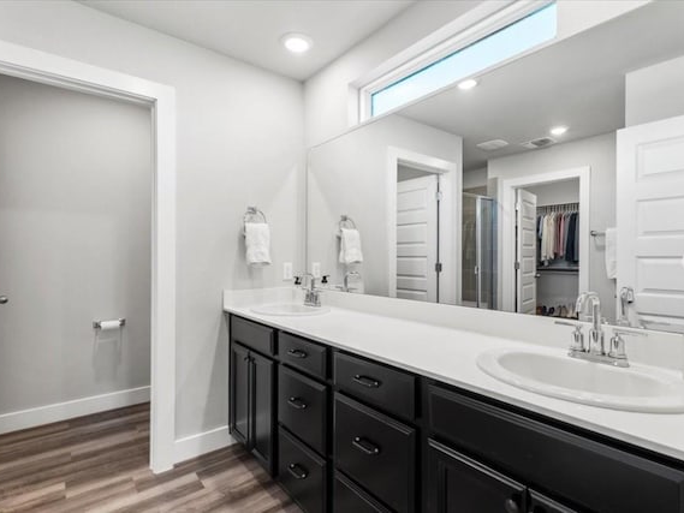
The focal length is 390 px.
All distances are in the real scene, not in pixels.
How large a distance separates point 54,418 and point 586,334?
3.33 meters

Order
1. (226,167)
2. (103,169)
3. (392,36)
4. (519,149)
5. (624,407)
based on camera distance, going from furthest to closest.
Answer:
(103,169) → (226,167) → (392,36) → (519,149) → (624,407)

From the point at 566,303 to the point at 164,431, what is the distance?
7.02 ft

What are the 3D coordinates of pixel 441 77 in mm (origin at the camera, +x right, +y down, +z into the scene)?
(511, -915, 1971)

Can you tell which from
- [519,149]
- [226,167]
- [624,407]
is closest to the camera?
[624,407]

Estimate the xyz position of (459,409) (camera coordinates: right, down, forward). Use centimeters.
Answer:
(32, 41, 105)

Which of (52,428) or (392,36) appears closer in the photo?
(392,36)

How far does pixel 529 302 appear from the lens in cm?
152

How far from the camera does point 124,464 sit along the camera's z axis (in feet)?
7.33

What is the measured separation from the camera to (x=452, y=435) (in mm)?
1070

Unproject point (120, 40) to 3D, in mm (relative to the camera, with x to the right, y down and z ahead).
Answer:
(-1174, -1150, 2086)

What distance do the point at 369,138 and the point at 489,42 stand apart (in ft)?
2.57

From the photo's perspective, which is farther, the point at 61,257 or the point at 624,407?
the point at 61,257

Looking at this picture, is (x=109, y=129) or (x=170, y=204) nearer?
(x=170, y=204)

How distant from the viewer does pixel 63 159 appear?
283 centimetres

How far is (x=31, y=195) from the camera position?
2.72 metres

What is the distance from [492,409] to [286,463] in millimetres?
1196

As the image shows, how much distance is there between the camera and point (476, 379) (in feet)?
3.43

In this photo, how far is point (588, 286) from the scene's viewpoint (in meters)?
1.36

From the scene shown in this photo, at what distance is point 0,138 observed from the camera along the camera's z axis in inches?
103

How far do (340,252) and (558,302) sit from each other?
135 cm

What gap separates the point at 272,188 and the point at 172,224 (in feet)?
2.30

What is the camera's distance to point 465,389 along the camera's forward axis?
104 centimetres
